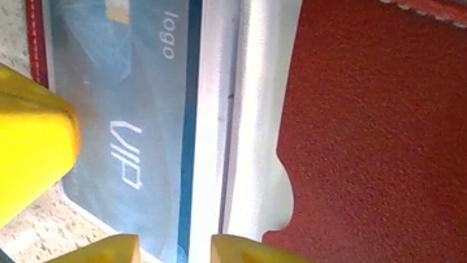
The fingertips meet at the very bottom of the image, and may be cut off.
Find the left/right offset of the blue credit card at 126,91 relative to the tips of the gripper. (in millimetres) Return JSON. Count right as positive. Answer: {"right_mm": -12}
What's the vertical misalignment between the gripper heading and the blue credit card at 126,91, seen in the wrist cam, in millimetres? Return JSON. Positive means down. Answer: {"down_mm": -8}
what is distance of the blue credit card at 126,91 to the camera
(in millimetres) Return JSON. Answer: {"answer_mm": 134}
